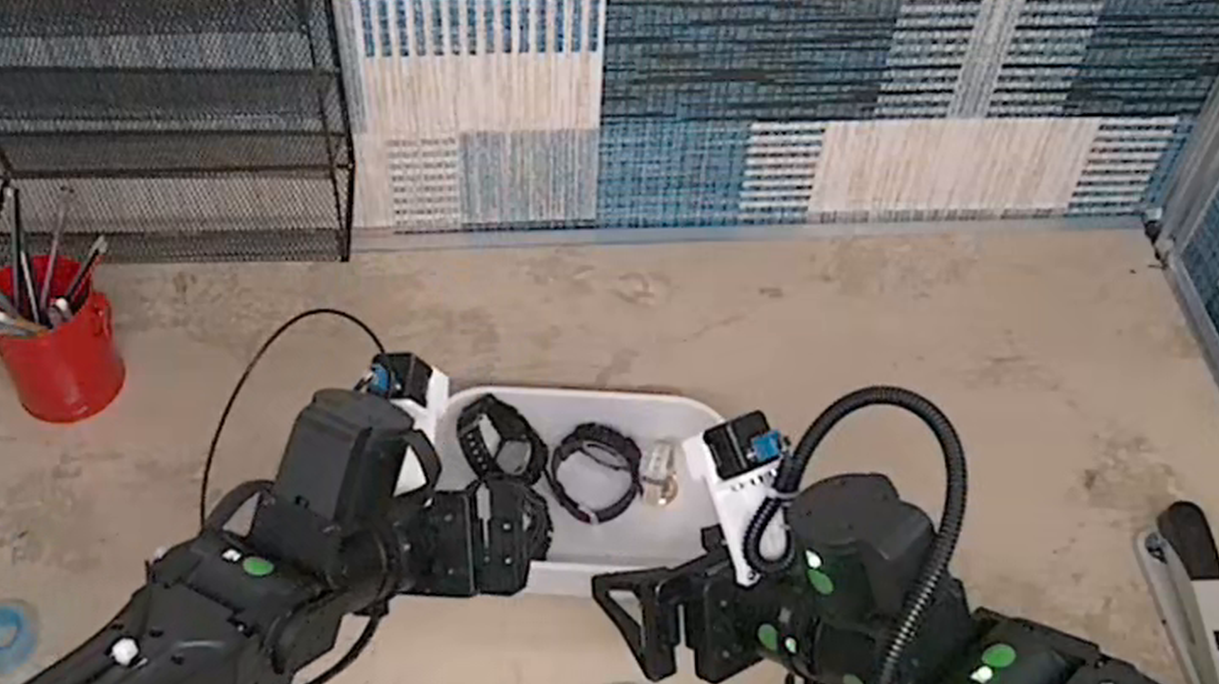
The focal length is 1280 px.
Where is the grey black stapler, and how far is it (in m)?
(1182, 553), 0.958 m
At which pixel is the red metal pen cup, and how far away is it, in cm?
(68, 367), 110.2 cm
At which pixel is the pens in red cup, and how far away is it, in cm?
(29, 306), 107.0 cm
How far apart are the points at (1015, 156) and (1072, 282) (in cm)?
13.1
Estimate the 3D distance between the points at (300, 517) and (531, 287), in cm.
57.5
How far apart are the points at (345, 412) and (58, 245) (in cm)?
49.1
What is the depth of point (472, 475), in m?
0.998
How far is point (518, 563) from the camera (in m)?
0.770
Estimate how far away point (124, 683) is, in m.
0.546
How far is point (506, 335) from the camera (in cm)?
115.9
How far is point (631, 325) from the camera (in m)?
1.170
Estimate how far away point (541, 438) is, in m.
1.045
